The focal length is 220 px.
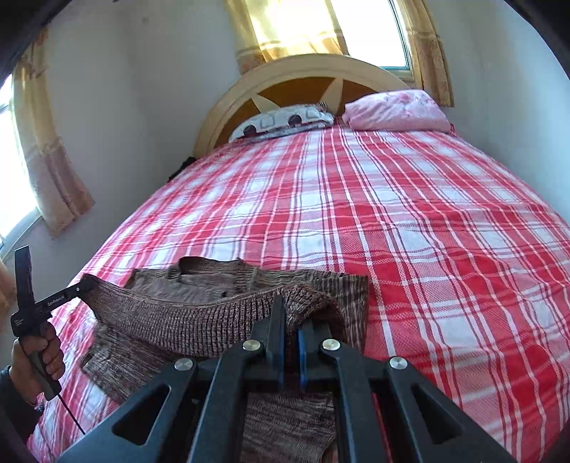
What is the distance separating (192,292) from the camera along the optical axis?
0.30m

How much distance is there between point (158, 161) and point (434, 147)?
2216 millimetres

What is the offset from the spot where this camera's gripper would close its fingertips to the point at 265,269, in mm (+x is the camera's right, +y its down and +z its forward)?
(-33, -1, 189)

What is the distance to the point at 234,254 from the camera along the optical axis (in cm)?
37.2

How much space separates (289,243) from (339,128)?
3.175 ft

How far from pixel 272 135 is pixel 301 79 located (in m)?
0.53

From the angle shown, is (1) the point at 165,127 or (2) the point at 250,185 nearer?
(2) the point at 250,185

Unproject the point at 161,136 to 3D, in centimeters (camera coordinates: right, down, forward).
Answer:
(-119.0, -102.3, 163.4)

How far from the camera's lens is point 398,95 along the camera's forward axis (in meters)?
0.92

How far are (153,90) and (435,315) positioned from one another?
2.35 metres

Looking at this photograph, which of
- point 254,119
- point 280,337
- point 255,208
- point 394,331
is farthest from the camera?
point 254,119

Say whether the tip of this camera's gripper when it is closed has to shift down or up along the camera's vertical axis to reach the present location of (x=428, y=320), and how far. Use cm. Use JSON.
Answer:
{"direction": "down", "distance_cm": 4.8}

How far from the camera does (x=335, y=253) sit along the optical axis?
31.5 centimetres

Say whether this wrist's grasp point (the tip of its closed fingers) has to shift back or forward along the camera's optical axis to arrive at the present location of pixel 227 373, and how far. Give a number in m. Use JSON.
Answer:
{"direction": "back", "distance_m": 0.070}

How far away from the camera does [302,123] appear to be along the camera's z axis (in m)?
1.11

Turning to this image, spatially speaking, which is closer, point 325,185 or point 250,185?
point 325,185

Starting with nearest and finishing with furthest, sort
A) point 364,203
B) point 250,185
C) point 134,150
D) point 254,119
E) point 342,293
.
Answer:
1. point 342,293
2. point 364,203
3. point 250,185
4. point 254,119
5. point 134,150

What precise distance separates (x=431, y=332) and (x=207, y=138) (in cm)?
189.1

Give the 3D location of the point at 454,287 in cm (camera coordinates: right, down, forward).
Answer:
(21.1, 5.4, 21.4)

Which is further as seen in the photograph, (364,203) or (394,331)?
(364,203)

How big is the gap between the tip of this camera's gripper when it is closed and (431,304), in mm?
191

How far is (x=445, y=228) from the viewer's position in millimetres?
295

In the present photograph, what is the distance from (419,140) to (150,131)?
218.6cm

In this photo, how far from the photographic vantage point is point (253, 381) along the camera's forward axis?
61 millimetres

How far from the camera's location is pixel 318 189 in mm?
501

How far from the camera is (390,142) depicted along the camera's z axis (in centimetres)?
70.8

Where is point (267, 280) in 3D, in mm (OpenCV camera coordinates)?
(-27, 49, 298)
